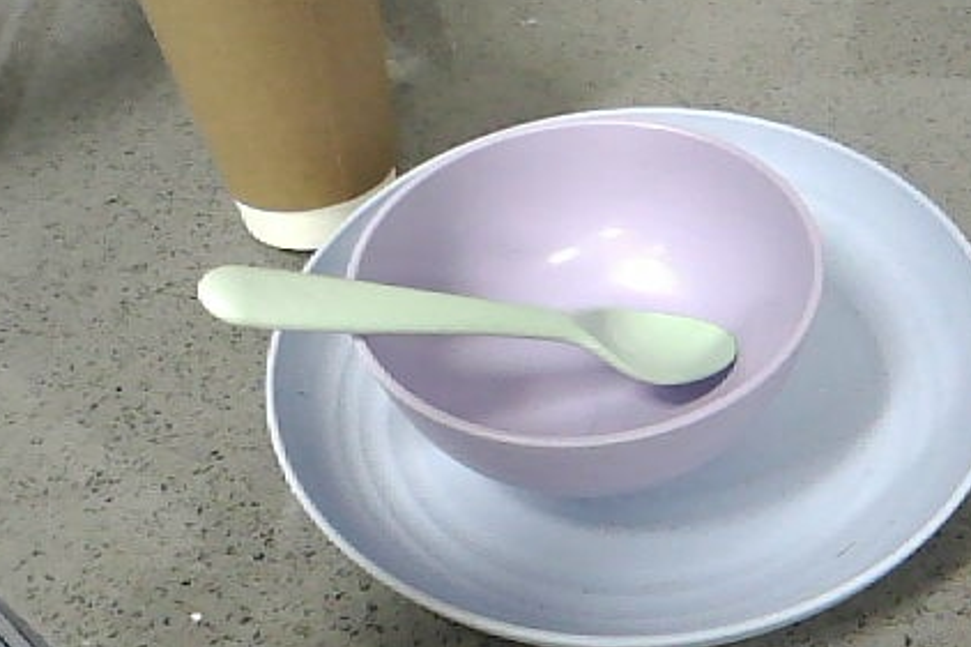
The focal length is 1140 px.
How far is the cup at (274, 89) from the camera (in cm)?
37.6
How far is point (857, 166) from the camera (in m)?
0.401
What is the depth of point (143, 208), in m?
0.449
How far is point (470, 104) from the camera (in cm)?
48.6
